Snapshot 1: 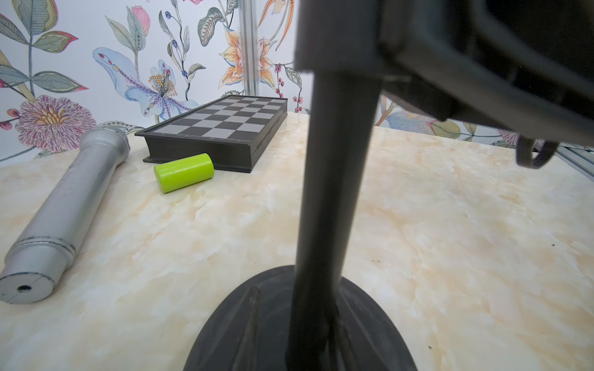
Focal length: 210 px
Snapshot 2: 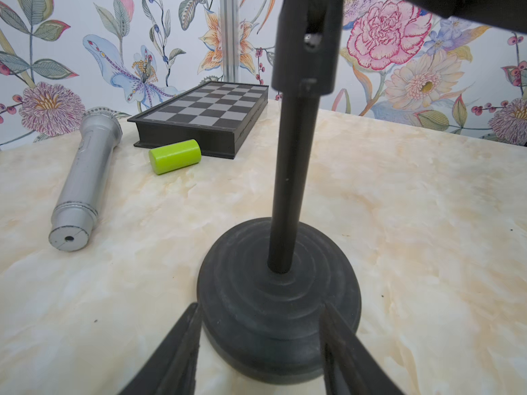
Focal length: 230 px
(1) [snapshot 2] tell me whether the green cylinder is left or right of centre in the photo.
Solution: Left.
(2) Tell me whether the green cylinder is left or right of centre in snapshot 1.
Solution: Left.
